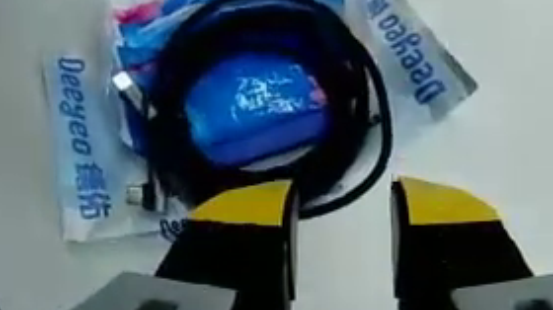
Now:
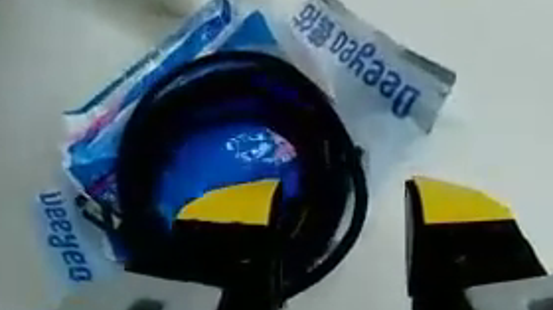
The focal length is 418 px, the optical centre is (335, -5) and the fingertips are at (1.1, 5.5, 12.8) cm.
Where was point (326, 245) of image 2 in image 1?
[341, 185]
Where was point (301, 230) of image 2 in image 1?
[315, 165]
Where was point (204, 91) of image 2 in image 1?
[266, 21]
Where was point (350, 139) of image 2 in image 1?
[381, 105]
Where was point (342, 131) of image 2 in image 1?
[377, 95]
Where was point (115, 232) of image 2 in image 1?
[143, 120]
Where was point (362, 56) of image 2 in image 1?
[407, 42]
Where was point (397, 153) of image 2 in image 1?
[412, 130]
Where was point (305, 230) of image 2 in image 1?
[318, 167]
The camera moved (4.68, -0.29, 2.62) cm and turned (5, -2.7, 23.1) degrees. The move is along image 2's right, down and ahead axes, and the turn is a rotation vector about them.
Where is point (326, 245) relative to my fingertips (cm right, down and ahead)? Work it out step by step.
Same point in image 1: (341, 185)
Lens distortion: too large to triangulate
Depth ≈ 14.0 cm
Right of the camera ≈ -0.3 cm
Down from the camera ≈ 9.7 cm
Offset = (right, down, depth) − fingertips = (-0.3, 9.7, 14.0) − (1.1, 5.5, 12.8) = (-1.4, 4.2, 1.2) cm
Between the fingers? no
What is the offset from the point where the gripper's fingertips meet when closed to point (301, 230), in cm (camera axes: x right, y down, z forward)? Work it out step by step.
Same point in image 1: (315, 165)
Lens distortion: too large to triangulate
Depth ≈ 14.5 cm
Right of the camera ≈ -1.4 cm
Down from the camera ≈ 9.2 cm
Offset = (right, down, depth) − fingertips = (-1.4, 9.2, 14.5) − (1.1, 5.5, 12.8) = (-2.5, 3.7, 1.7) cm
Between the fingers? no
